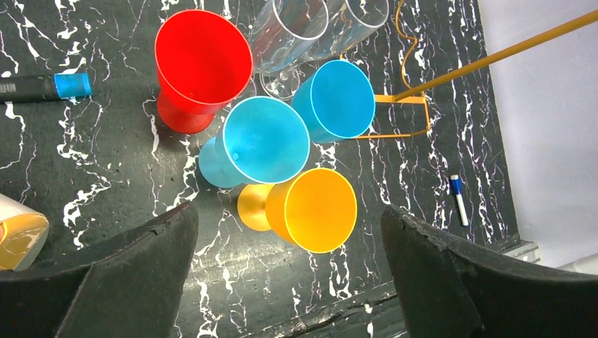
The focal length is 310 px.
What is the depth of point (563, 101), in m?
0.643
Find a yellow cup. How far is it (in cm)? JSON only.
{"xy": [304, 207], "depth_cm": 36.4}
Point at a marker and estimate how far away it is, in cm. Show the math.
Pixel: (36, 88)
Edges: (44, 75), (46, 100)
Apparent size = √((46 − 44)² + (100 − 75)²) = 25 px
Actual size ≈ 2.7 cm
Distance = focal length × actual size / apparent size = 310 × 2.7 / 25 = 33.5 cm
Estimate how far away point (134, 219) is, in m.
0.372
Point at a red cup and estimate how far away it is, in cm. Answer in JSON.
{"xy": [204, 63], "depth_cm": 32.3}
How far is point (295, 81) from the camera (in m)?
0.489
